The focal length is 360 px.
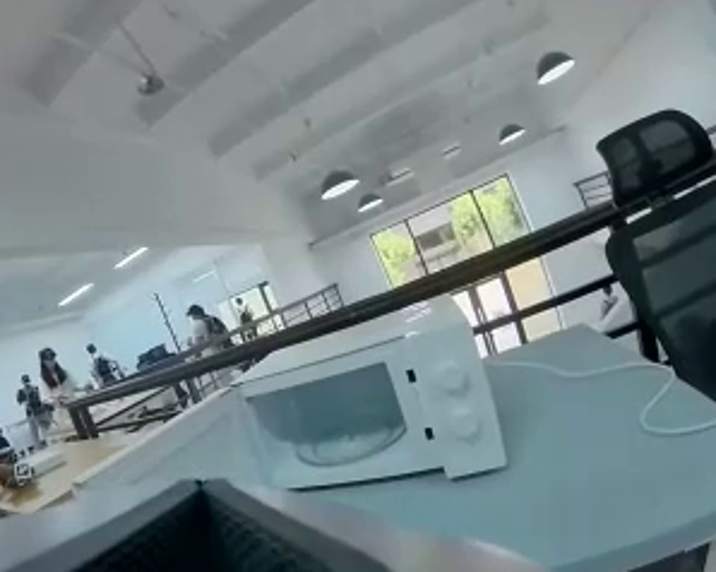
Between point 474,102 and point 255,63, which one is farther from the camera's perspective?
point 474,102

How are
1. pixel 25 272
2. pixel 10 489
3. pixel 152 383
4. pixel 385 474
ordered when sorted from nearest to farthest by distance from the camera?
1. pixel 385 474
2. pixel 10 489
3. pixel 152 383
4. pixel 25 272

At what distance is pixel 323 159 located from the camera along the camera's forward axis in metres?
6.379

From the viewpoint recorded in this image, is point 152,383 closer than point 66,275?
Yes

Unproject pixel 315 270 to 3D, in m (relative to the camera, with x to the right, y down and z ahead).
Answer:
(-0.704, -0.272, 6.387)

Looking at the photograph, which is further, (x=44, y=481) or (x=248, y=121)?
(x=248, y=121)

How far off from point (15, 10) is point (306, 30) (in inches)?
118.79

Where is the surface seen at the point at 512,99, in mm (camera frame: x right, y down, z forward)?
(2842, -3121, 6328)

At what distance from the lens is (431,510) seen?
21.15 inches

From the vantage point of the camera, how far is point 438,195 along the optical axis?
6.654 m

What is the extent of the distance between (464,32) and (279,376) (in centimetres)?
591.6

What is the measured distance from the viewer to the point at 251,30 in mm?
3273

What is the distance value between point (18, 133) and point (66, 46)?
0.854 meters

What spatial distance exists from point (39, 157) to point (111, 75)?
3.695 ft

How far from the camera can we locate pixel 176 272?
4979 mm

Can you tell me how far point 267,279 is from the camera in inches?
215.92

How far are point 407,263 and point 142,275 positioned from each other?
4.296 m

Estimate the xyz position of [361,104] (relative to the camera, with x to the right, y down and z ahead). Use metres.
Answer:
(0.193, -2.807, 5.643)

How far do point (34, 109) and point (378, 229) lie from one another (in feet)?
17.691

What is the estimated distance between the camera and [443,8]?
4.316 meters

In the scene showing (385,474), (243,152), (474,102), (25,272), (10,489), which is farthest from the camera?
(474,102)

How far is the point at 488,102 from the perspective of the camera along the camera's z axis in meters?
6.360

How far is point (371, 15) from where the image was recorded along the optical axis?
4.048m
